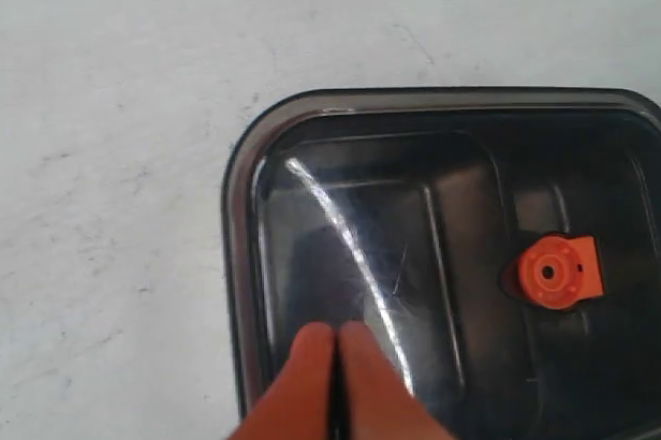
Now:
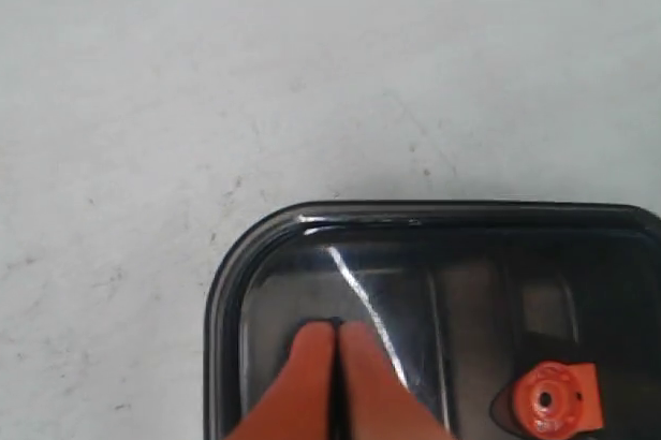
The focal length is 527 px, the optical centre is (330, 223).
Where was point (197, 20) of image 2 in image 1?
out of view
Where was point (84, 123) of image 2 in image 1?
[114, 35]
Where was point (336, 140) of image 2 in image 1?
[348, 65]
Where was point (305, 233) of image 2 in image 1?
[314, 124]
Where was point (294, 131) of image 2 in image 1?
[308, 54]
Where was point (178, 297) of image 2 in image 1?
[197, 198]
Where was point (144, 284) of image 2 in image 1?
[166, 184]
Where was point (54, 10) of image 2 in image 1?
out of view
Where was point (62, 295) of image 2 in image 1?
[93, 187]
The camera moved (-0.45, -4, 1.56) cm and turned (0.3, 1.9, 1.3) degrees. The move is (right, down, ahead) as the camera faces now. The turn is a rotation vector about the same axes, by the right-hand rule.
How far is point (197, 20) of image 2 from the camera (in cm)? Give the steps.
In image 1: out of view, so can't triangulate
Depth by eye ≈ 24.8 cm
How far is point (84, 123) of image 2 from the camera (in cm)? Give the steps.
In image 1: (114, 35)
Lens distortion: small
With the camera's turn undone = (114, 35) rotated by (-0.3, -1.9, -1.3) degrees = (89, 41)
Shift in y = 41 - 123 = -82 px
Pixels from centre = 41 - 223 = -182 px
Depth = (focal length × move down - pixels from centre × move ahead) / shift = (527 × (-4) - (-182) × 1.56) / (-82) = (-2108 - (-283.92)) / (-82) = -1824.08 / (-82) = 22.2 cm
